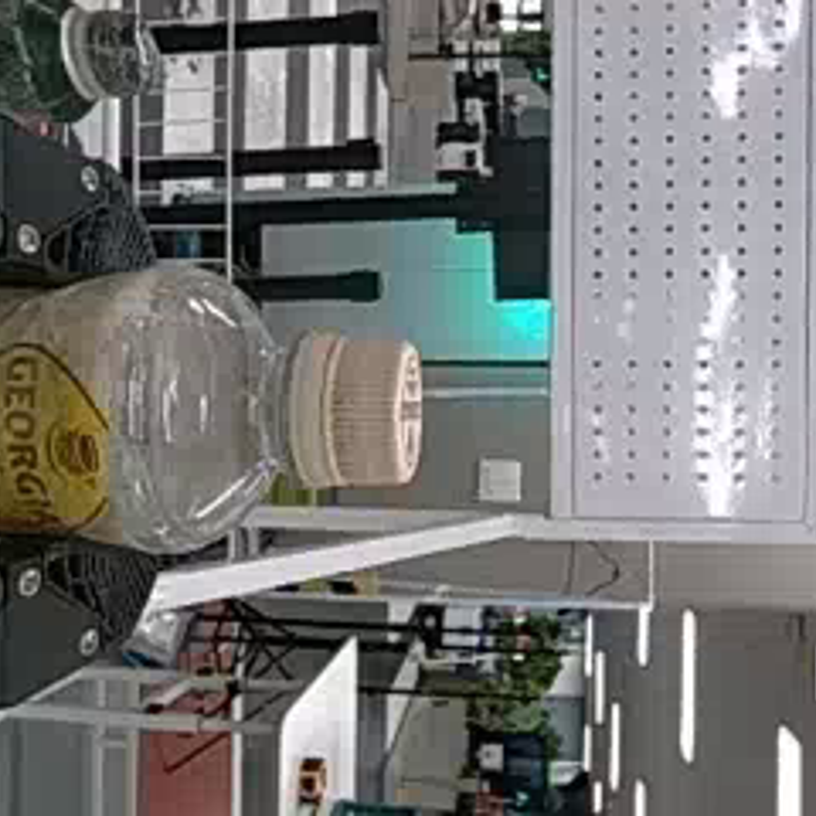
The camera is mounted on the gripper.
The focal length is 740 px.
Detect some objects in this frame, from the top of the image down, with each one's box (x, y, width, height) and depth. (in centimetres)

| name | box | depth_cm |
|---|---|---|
| black metal stand | [143, 136, 408, 163] | 144.1 |
| black metal stand | [122, 139, 259, 45] | 177.0 |
| black metal stand | [235, 269, 146, 34] | 177.6 |
| white table | [279, 639, 78, 177] | 158.0 |

